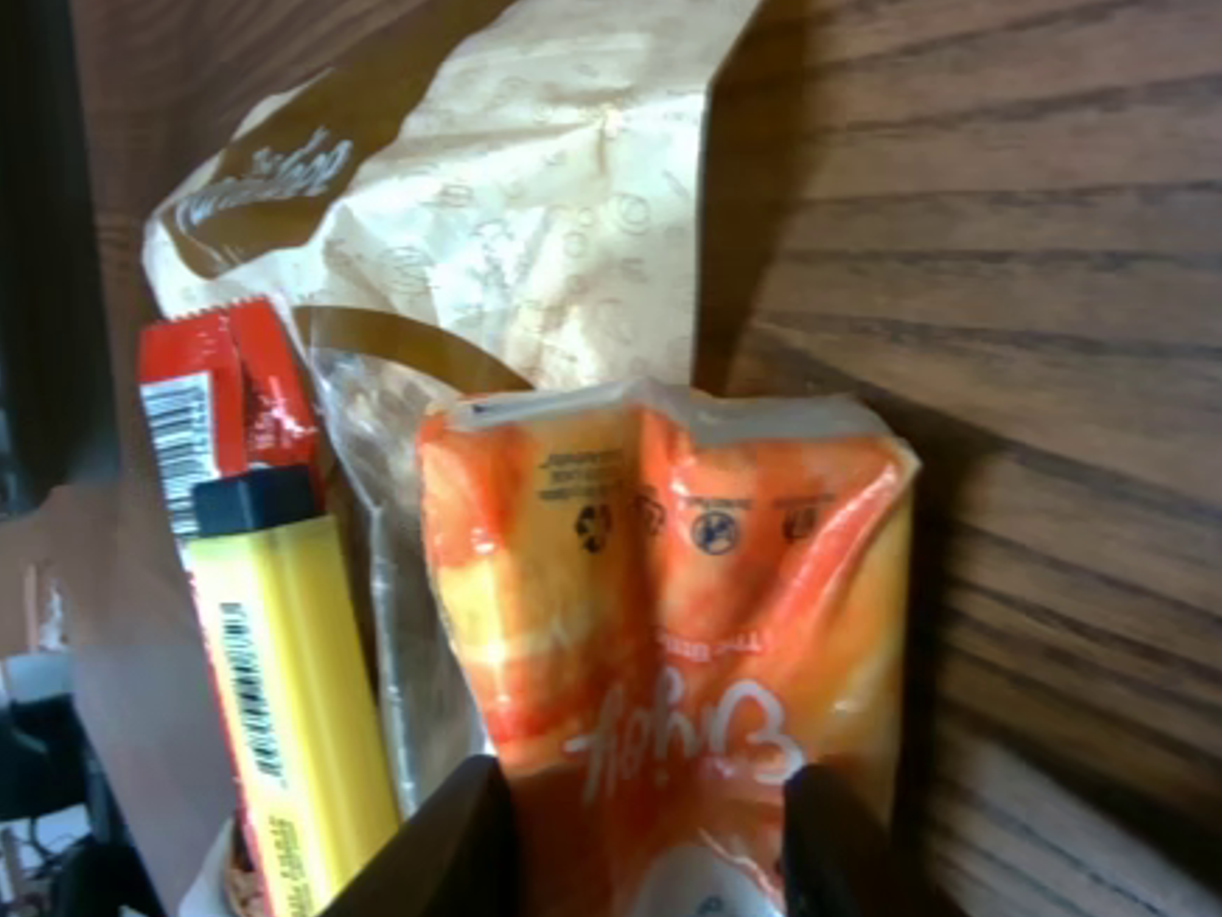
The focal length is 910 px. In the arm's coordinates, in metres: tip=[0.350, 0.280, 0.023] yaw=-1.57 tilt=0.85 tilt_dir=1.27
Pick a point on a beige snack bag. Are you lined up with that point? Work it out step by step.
Beige snack bag: at (447, 197)
Spot straight below the gripper: (657, 806)
Offset right in the image: about -0.035 m
Offset up in the image: about 0.063 m
Image right, in the arm's axes = (cos(yaw), sin(yaw)) = (cos(-1.57), sin(-1.57)) = (0.001, -1.000)
Image up, in the arm's axes = (-sin(yaw), cos(yaw)) = (1.000, 0.001)
Move = offset right * image right + offset up * image up = -0.035 * (0.001, -1.000) + 0.063 * (1.000, 0.001) = (0.063, 0.035) m
New position = tip + move = (0.350, 0.280) + (0.063, 0.035) = (0.413, 0.315) m
Distance to move = sqrt(0.063^2 + 0.035^2) = 0.072 m
Lined up (within 0.02 m)? 0.072 >= 0.02, so no
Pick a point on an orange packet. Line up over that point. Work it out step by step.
Orange packet: at (671, 528)
Spot straight below the gripper: (657, 806)
Offset right in the image: about 0.001 m
Offset up in the image: about 0.030 m
Image right, in the arm's axes = (cos(yaw), sin(yaw)) = (cos(-1.57), sin(-1.57)) = (0.001, -1.000)
Image up, in the arm's axes = (-sin(yaw), cos(yaw)) = (1.000, 0.001)
Move = offset right * image right + offset up * image up = 0.001 * (0.001, -1.000) + 0.030 * (1.000, 0.001) = (0.030, -0.001) m
New position = tip + move = (0.350, 0.280) + (0.030, -0.001) = (0.380, 0.279) m
Distance to move = sqrt(0.030^2 + (-0.001)^2) = 0.030 m
Already lined up (within 0.02 m)? 0.030 >= 0.02, so no
